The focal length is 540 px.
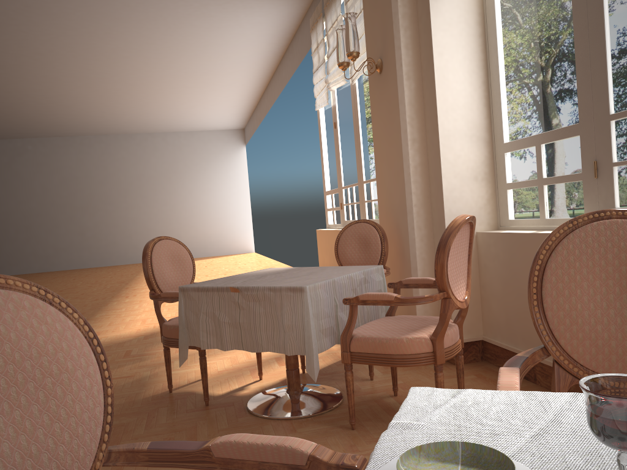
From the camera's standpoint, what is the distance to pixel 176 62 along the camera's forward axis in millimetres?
9934

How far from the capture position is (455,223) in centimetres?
225

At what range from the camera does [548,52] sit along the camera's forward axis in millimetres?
2768

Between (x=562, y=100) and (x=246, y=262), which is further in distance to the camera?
(x=246, y=262)

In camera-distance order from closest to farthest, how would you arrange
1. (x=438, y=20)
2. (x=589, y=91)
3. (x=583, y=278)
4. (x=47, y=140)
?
(x=583, y=278), (x=589, y=91), (x=438, y=20), (x=47, y=140)

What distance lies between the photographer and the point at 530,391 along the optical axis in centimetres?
82

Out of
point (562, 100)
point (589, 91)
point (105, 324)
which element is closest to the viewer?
point (589, 91)

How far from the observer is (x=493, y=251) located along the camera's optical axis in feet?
10.3

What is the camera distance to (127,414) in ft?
9.53

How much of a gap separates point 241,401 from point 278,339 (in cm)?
73

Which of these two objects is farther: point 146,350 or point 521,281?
point 146,350

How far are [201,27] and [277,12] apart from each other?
123 centimetres

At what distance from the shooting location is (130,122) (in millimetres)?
15017

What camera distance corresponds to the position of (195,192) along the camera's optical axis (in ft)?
56.3

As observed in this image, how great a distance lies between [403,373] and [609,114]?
1768mm

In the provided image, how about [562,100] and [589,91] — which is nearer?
[589,91]

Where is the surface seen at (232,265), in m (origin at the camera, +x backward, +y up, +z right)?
(-12.89, -0.56, -1.91)

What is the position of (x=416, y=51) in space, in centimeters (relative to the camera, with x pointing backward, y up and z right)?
(-340, 119, 65)

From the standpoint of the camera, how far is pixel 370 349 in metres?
2.36

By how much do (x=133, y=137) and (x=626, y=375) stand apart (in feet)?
57.8

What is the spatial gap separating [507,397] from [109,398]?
0.63 metres

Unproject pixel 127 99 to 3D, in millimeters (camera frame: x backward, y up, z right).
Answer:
(-12372, 3241, -4249)

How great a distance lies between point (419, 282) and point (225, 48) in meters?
7.82
